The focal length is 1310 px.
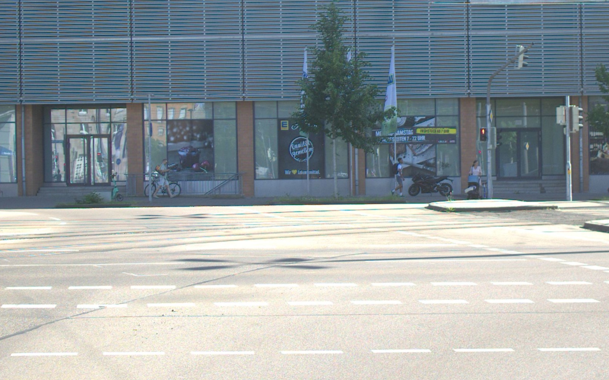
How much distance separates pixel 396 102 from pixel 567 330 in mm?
51705

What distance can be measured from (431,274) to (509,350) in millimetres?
5971

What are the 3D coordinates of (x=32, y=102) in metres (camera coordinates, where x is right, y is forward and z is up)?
(-13.20, 63.46, 4.22)

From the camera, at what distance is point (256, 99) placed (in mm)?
62988

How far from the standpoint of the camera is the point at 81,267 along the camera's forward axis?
17879mm

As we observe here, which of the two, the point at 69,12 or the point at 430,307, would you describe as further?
the point at 69,12

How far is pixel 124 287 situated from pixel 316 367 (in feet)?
18.5

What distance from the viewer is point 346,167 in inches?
2478

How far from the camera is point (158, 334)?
37.3 ft

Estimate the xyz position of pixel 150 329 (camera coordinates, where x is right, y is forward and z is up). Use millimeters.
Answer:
(-1364, 11596, -1228)

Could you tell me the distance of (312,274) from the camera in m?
16.5

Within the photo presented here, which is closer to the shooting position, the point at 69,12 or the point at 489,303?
the point at 489,303

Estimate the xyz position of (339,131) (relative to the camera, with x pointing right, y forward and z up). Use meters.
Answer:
(1.46, 54.65, 2.42)

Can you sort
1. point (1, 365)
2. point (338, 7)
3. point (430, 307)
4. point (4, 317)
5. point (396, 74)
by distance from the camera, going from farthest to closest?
1. point (396, 74)
2. point (338, 7)
3. point (430, 307)
4. point (4, 317)
5. point (1, 365)

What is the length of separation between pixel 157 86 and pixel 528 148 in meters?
18.5

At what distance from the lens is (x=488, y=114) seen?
62761 mm

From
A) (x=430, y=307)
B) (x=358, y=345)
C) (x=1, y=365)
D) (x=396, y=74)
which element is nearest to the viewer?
(x=1, y=365)

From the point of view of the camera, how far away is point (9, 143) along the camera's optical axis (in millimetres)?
63863

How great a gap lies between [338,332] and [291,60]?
51482 mm

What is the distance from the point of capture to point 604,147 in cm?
6262

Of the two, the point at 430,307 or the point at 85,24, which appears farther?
the point at 85,24

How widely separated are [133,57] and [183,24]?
287 cm

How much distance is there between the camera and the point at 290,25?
62.5 m
